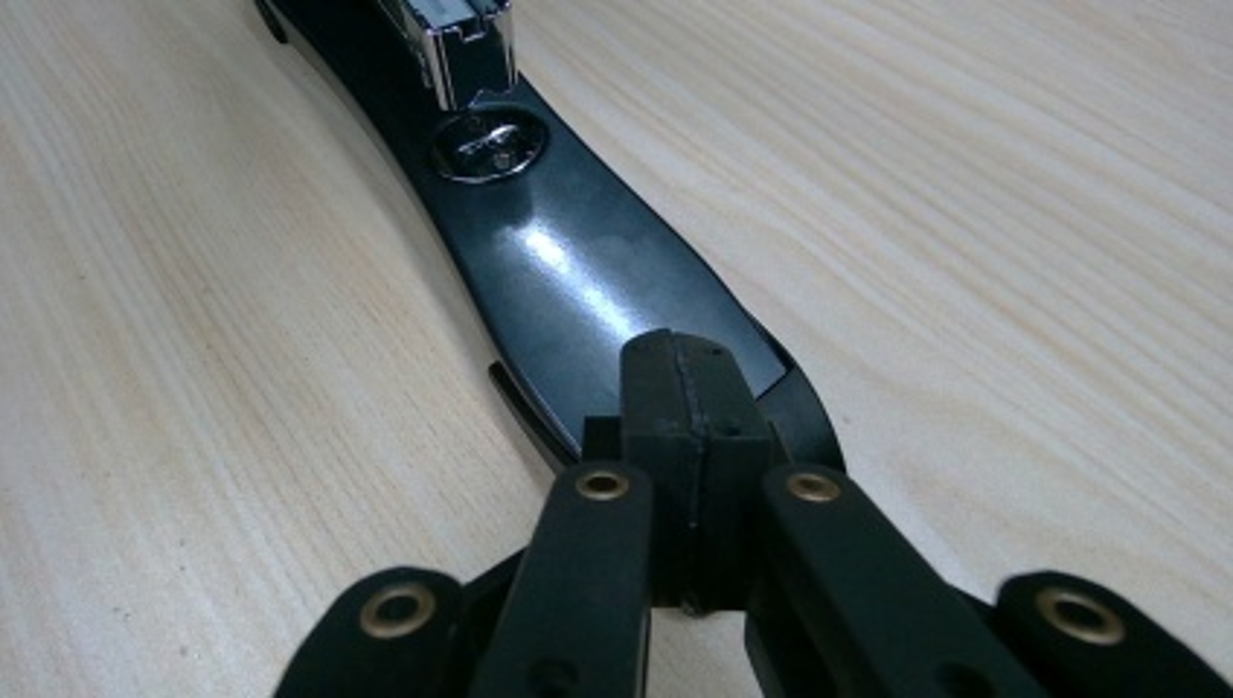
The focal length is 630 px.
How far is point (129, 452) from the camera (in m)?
0.123
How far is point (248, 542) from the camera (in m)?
0.115
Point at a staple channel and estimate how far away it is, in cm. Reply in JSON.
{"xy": [452, 45], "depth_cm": 12.1}
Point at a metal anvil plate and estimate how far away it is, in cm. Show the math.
Position in the image: (495, 143)
Opposite edges: (433, 148), (544, 139)
Apparent span = √((544 - 433)² + (148 - 139)²) = 111 px
Actual span ≈ 2.5 cm
Distance = focal length × actual span / apparent span = 630 × 2.5 / 111 = 14.2 cm
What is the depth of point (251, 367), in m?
0.132
